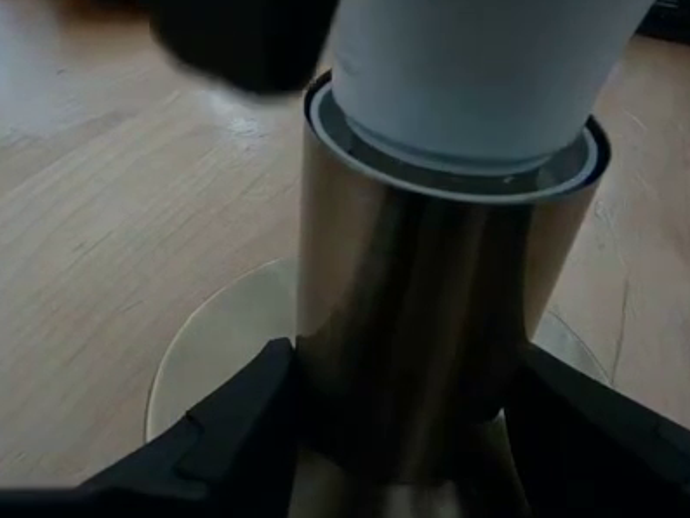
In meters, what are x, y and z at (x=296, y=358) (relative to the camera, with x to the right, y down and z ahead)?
(-0.008, 0.017, 0.097)

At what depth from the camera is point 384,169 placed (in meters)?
0.07

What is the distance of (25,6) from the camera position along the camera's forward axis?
32.3 centimetres

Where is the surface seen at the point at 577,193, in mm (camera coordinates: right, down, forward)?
(28, -8, 68)

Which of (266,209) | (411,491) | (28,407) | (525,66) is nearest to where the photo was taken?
(525,66)

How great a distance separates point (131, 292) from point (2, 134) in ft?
0.36

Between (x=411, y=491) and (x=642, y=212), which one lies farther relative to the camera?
(x=642, y=212)

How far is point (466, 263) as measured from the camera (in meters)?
0.07

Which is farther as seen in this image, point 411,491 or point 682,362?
point 682,362

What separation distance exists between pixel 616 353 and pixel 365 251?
105mm

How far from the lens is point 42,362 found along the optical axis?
135 mm

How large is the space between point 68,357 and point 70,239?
0.05 metres

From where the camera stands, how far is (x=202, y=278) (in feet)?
0.53

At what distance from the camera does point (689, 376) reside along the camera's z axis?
142 millimetres

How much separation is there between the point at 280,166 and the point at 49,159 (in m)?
0.08

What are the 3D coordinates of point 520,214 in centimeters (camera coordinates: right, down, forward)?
(2.0, -0.5, 6.6)

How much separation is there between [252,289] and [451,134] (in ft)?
0.32

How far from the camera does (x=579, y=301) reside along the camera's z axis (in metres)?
0.16

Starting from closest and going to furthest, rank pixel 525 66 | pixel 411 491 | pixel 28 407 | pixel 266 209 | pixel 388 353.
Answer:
pixel 525 66 → pixel 388 353 → pixel 411 491 → pixel 28 407 → pixel 266 209

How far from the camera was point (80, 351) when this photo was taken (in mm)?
138

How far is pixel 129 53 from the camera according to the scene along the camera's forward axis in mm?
282
